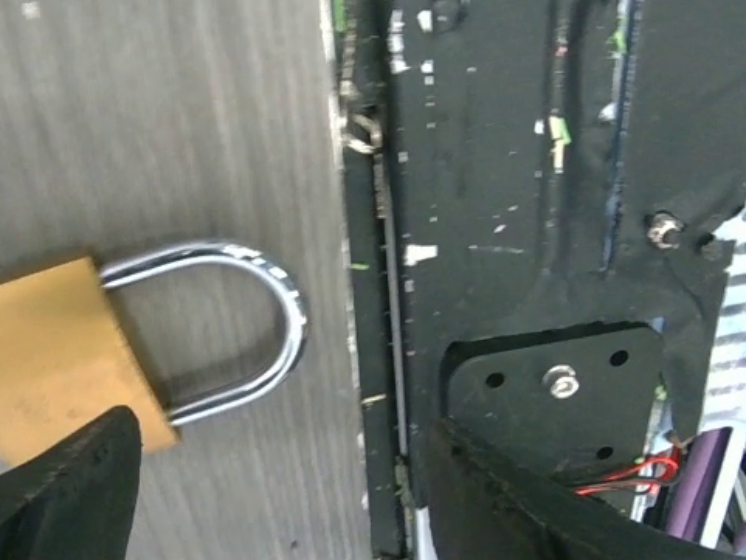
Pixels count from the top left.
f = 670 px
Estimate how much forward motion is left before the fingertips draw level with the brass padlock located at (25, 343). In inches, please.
about 1.3 in
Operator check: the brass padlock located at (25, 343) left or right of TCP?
left
